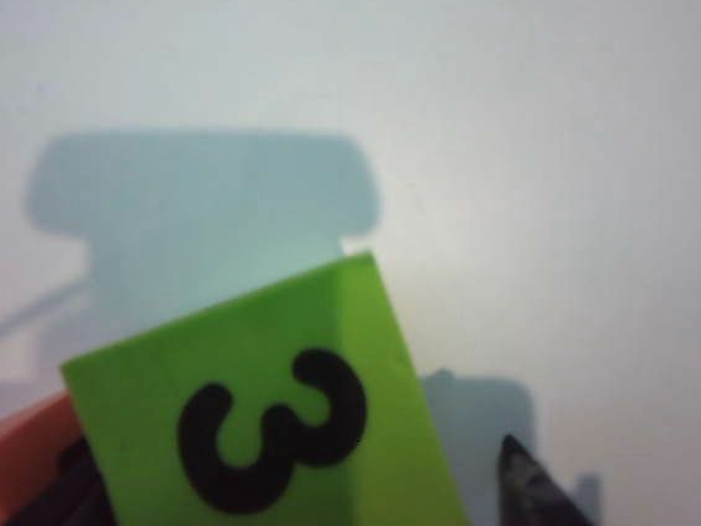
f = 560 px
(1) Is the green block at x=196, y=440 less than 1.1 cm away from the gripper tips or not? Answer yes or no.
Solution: no
